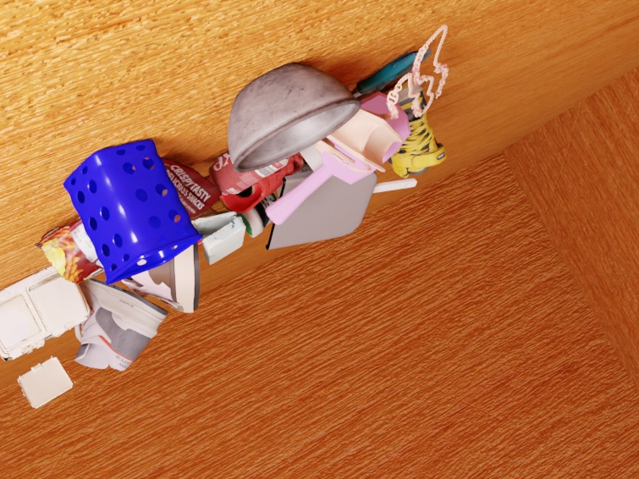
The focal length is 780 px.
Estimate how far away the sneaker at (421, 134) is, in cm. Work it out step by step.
Edge pixels: (403, 86), (445, 159)
True span parallel to the image plane ~ 12.7 cm
Apparent span = sqrt((445 - 403)**2 + (159 - 86)**2) = 84 px
Depth = focal length * true span / apparent span = 780 * 12.7 / 84 = 117.9 cm
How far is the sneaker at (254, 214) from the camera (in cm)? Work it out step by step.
Edge pixels: (236, 216), (278, 193)
True span parallel to the image plane ~ 8.1 cm
Apparent span = sqrt((278 - 236)**2 + (216 - 193)**2) = 48 px
Depth = focal length * true span / apparent span = 780 * 8.1 / 48 = 131.6 cm
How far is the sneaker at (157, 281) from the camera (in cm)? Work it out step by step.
Edge pixels: (121, 281), (200, 281)
True span parallel to the image plane ~ 12.6 cm
Apparent span = 200 - 121 = 79 px
Depth = focal length * true span / apparent span = 780 * 12.6 / 79 = 124.4 cm
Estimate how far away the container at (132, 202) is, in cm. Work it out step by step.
Edge pixels: (103, 148), (155, 267)
True span parallel to the image plane ~ 13.0 cm
Apparent span = sqrt((155 - 103)**2 + (267 - 148)**2) = 130 px
Depth = focal length * true span / apparent span = 780 * 13.0 / 130 = 78.0 cm
